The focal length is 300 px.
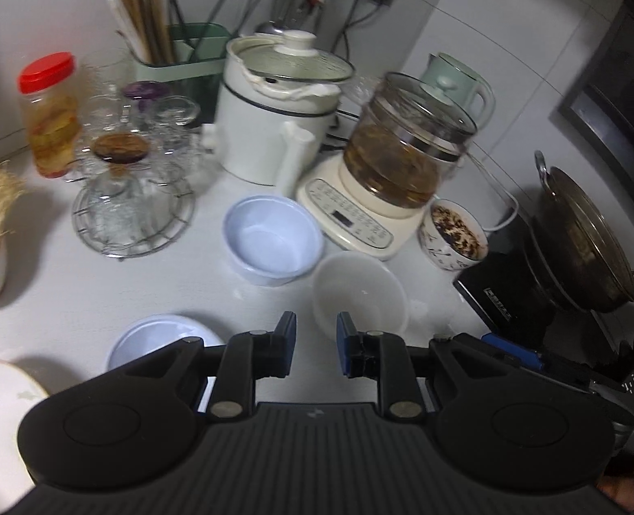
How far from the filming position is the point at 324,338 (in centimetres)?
34.2

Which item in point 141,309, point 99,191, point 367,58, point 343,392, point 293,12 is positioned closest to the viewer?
point 99,191

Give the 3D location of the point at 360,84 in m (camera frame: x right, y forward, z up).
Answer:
(0.118, 0.733, 0.469)

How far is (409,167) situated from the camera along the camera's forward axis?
1.232ft

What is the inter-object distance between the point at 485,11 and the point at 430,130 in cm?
69.3

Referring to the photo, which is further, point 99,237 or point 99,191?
point 99,237

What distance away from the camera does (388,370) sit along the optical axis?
80 millimetres

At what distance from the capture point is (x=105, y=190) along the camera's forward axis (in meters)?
0.24

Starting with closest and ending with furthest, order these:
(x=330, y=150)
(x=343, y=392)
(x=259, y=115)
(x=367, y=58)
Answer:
(x=343, y=392) → (x=259, y=115) → (x=330, y=150) → (x=367, y=58)

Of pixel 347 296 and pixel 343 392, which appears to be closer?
pixel 343 392

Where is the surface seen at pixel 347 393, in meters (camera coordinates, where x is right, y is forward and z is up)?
(0.034, 0.311, -0.150)

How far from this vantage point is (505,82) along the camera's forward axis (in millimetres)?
642

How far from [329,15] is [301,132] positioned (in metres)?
0.44

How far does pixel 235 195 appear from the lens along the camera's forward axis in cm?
42.0

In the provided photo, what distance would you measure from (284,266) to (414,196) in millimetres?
205

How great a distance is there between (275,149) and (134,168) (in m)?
0.19

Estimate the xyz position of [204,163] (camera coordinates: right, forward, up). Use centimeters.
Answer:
(-17.4, 43.4, 14.4)

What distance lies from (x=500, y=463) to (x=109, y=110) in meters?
0.40

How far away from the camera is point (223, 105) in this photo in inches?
14.34

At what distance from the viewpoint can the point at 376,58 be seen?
740 mm

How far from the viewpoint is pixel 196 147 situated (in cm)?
33.2

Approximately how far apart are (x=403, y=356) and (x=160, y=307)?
0.931 ft

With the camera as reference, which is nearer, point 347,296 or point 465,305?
point 347,296
